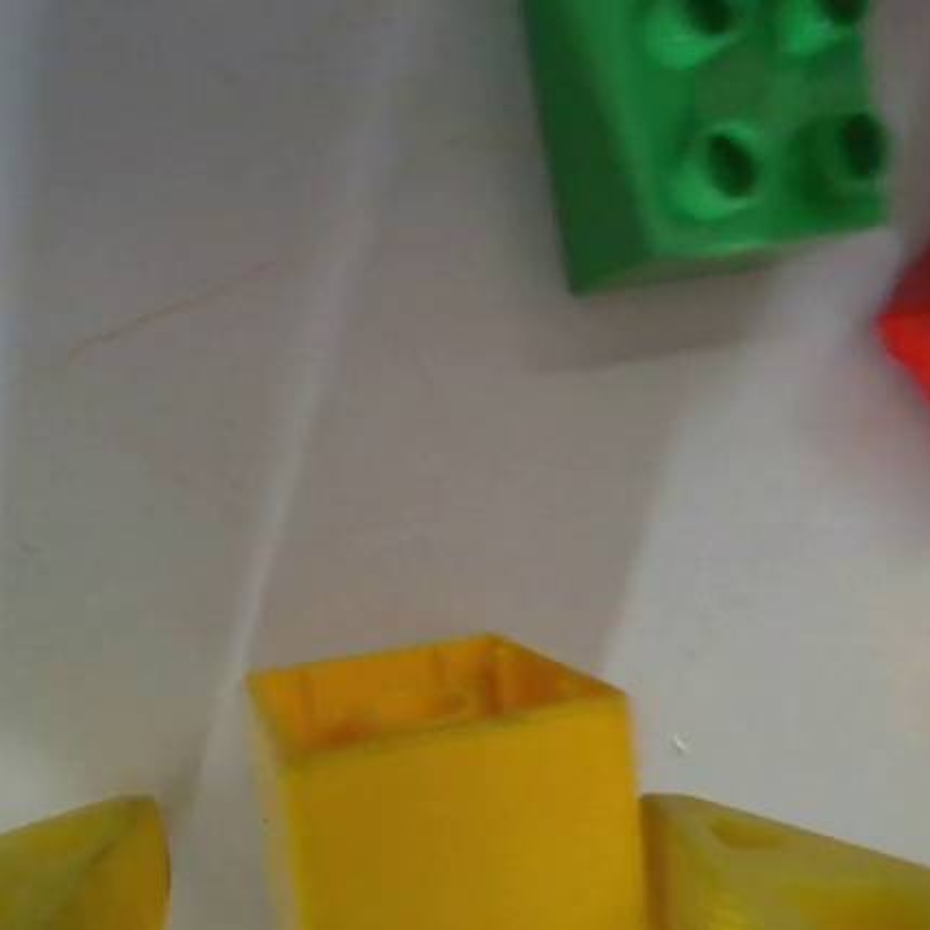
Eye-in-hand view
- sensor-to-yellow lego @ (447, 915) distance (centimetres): 7
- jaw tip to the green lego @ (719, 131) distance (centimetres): 8
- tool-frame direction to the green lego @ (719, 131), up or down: up
